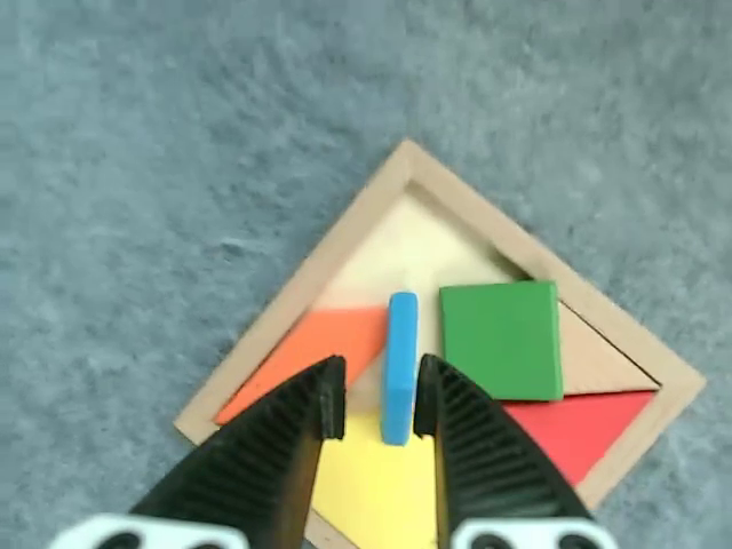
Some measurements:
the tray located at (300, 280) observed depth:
166 mm
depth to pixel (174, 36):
174 mm
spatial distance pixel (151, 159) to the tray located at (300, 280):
66 mm
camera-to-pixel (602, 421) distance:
160 mm
